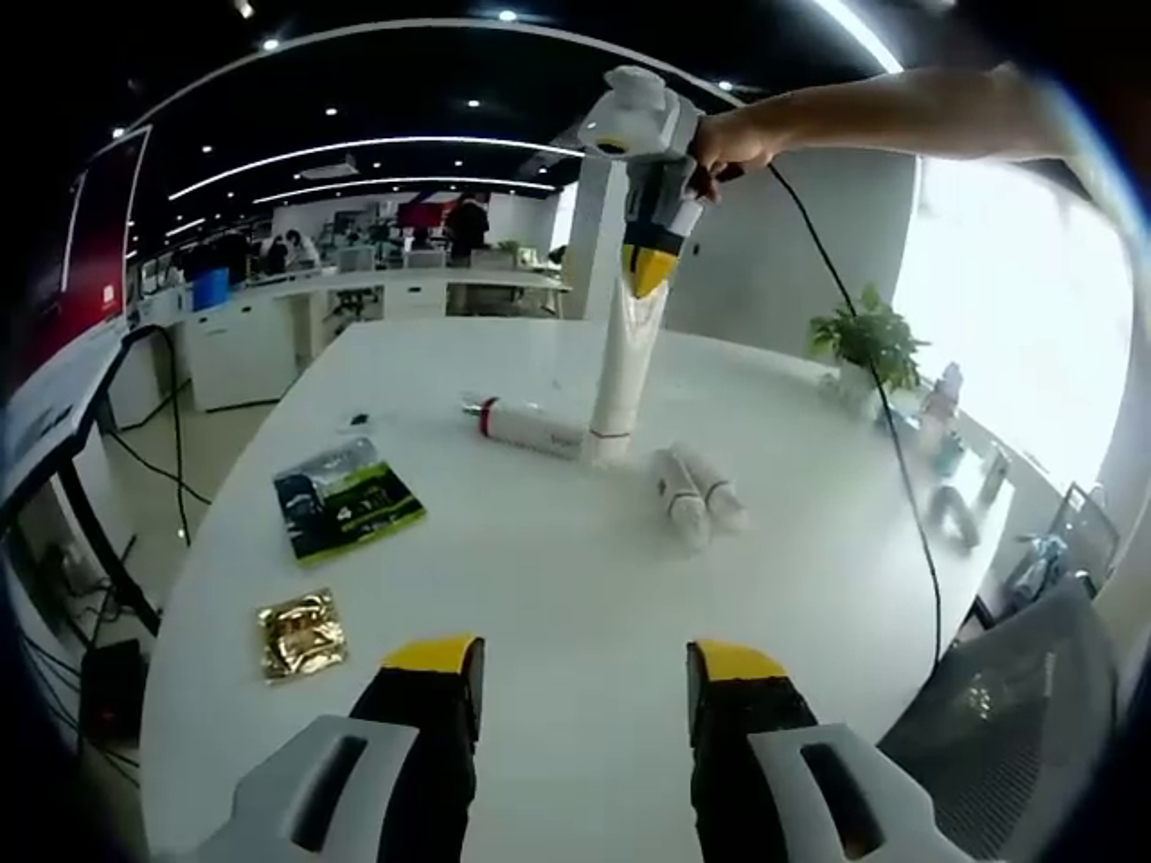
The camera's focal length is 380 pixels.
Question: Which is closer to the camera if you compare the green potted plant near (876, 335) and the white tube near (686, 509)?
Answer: white tube

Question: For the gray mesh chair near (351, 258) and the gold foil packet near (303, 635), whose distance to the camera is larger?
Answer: gray mesh chair

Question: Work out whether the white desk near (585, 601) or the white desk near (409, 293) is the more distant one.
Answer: white desk near (409, 293)

